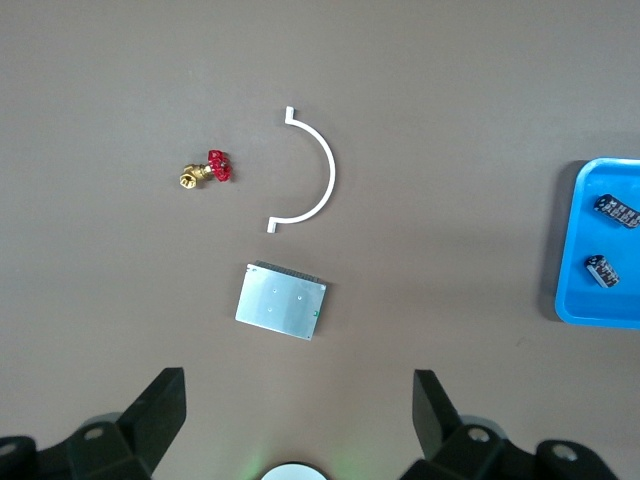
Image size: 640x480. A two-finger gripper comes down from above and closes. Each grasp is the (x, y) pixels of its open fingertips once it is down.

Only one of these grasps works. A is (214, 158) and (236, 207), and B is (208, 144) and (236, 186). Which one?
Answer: B

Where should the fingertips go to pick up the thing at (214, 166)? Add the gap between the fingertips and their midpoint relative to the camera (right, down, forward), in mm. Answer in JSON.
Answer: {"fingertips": [[220, 147], [224, 184]], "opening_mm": 58, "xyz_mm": [-160, -124, 615]}

